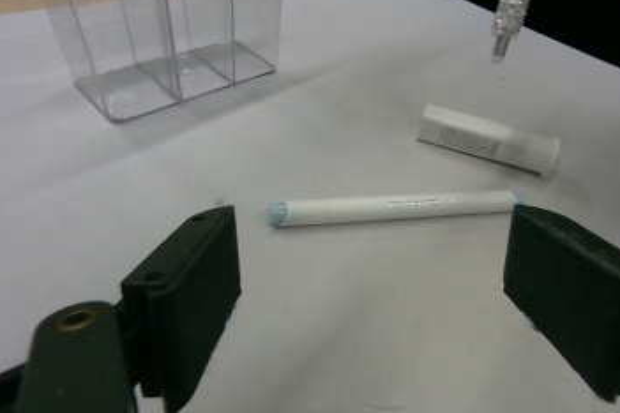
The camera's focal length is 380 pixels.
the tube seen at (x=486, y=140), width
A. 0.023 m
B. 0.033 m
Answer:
A
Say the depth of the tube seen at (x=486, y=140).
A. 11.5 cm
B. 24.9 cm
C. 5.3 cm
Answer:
B
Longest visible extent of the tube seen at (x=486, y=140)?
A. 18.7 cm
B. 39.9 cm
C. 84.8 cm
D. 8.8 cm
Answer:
D
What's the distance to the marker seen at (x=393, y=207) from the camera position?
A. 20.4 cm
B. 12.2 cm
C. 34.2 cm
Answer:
A
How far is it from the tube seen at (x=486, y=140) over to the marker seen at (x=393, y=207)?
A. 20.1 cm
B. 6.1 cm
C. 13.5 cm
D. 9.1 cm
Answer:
D
